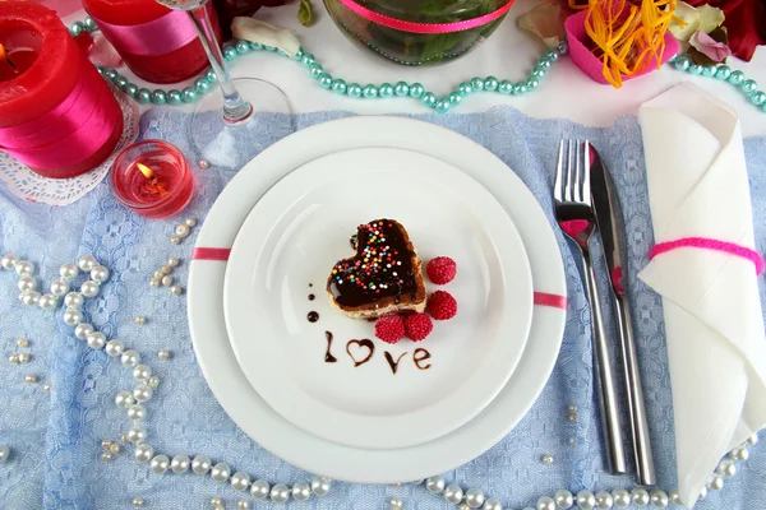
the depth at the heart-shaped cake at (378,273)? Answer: 18.9 in
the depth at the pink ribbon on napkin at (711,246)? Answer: 18.7 in
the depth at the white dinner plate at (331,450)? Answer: 17.8 in
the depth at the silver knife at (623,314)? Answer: 19.5 in
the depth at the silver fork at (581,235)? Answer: 20.2 in
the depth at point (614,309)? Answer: 19.6 in
